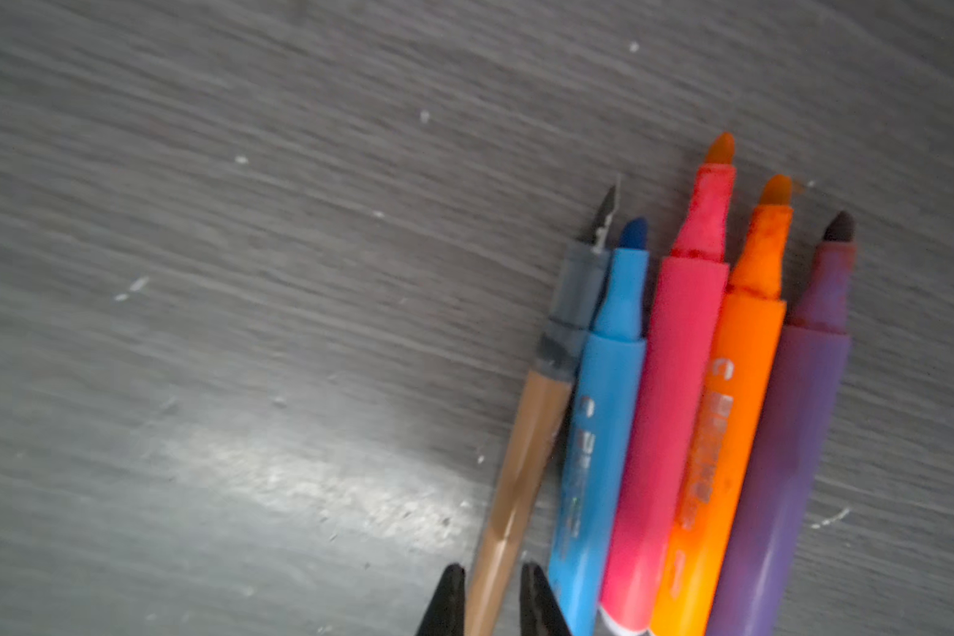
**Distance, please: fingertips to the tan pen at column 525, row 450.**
~2.9 cm

